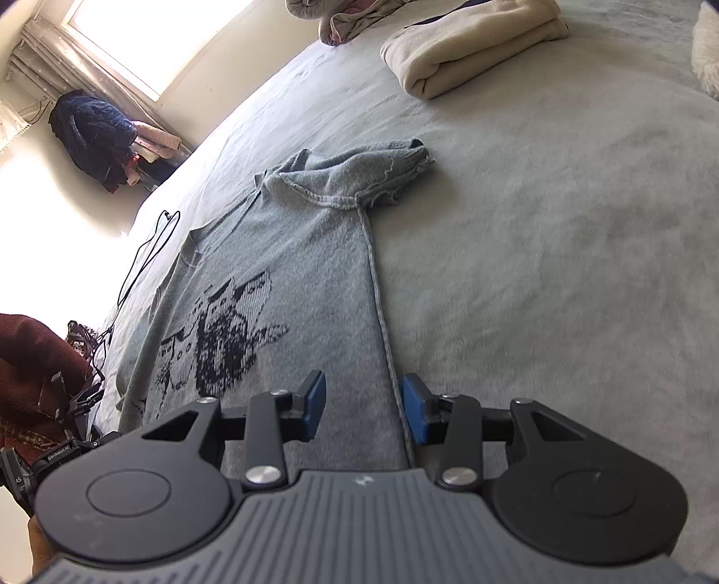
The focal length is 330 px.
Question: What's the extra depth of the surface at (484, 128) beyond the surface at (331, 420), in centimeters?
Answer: 5.2

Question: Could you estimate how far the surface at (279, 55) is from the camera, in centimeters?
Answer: 188.0

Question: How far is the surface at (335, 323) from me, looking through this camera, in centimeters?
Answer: 20.6

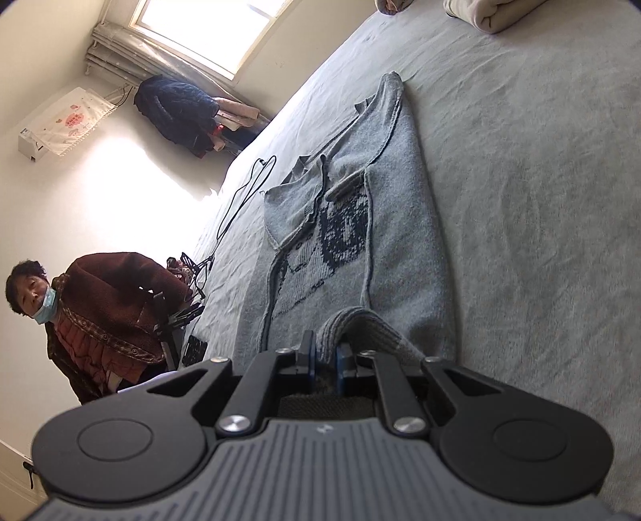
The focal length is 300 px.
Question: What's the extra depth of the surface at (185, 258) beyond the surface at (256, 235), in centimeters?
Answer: 26.0

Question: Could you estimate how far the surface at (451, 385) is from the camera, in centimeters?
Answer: 7.3

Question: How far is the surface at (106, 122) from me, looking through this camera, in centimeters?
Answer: 195.3

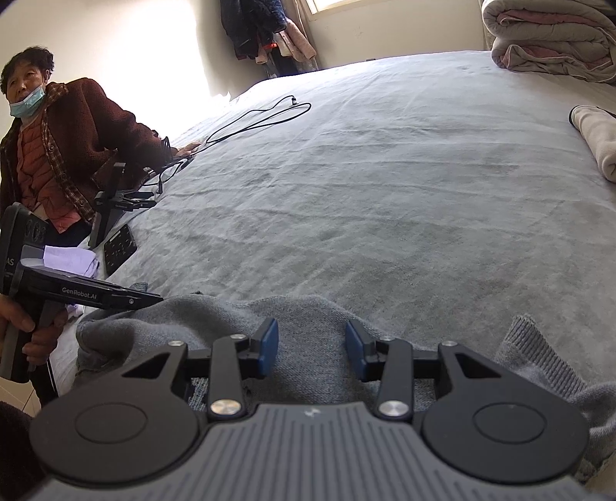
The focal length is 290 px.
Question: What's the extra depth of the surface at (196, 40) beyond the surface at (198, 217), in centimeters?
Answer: 133.6

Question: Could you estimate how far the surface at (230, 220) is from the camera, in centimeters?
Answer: 37.4

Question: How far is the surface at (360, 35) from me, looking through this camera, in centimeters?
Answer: 192.6

